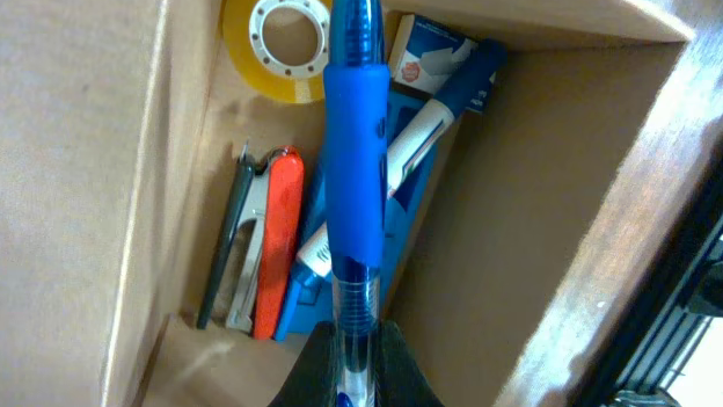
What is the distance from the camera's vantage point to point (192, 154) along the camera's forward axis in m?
0.17

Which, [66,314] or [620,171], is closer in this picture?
[66,314]

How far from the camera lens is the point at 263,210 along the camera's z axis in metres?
0.17

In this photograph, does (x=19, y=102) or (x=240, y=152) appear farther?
(x=240, y=152)

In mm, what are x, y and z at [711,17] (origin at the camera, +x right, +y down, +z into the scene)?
(215, -114, 231)

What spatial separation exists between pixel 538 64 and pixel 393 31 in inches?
2.61

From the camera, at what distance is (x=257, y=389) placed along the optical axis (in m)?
0.18

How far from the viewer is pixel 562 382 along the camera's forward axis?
1.069 ft

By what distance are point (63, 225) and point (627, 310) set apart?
38.2 centimetres

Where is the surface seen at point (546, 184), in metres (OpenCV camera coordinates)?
(0.072, -0.007, 0.146)

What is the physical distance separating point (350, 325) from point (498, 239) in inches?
4.01

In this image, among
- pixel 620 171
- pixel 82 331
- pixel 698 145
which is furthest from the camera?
pixel 698 145

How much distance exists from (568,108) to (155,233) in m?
0.15

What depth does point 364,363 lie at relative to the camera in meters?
0.09

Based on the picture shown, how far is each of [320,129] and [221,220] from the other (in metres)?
0.07

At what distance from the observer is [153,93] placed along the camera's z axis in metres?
0.08

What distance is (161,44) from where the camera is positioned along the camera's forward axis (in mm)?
77

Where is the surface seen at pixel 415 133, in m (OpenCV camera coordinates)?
(0.024, -0.031, 0.167)

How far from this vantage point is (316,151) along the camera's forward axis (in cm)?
19.2

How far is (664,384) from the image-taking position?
1.103 feet

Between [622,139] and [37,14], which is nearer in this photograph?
[37,14]

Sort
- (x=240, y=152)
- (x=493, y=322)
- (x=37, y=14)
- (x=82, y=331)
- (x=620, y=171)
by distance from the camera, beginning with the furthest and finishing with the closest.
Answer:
(x=240, y=152), (x=493, y=322), (x=620, y=171), (x=82, y=331), (x=37, y=14)

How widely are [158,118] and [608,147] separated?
0.14m
